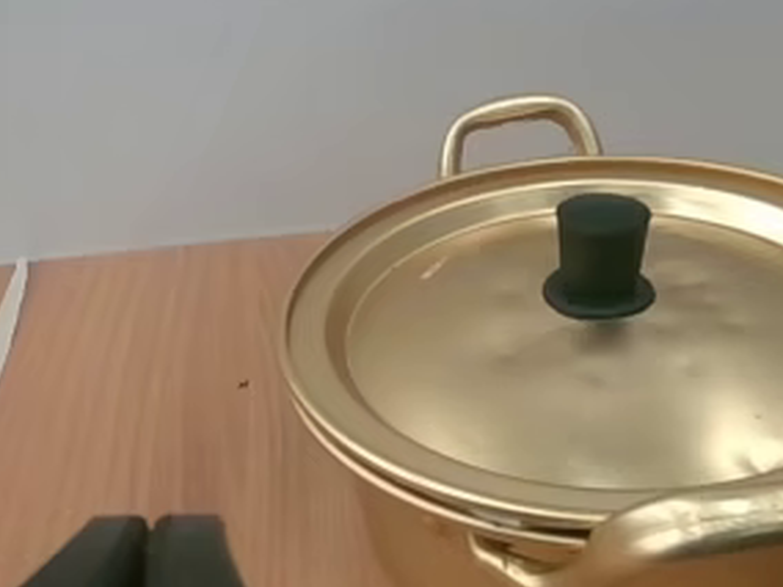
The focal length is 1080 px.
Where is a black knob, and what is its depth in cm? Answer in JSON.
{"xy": [599, 285], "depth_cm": 26.8}
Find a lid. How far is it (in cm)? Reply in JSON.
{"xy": [489, 348], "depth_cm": 27.0}
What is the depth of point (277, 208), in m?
0.496
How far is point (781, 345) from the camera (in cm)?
25.7
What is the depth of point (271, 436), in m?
0.375
